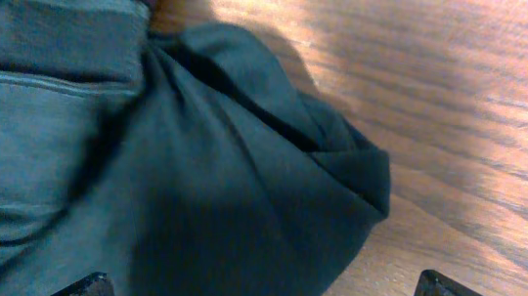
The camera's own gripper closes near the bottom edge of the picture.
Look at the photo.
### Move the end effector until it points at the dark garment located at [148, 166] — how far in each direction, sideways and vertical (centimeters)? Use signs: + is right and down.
[-5.3, -0.8]

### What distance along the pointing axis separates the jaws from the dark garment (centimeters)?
7.2

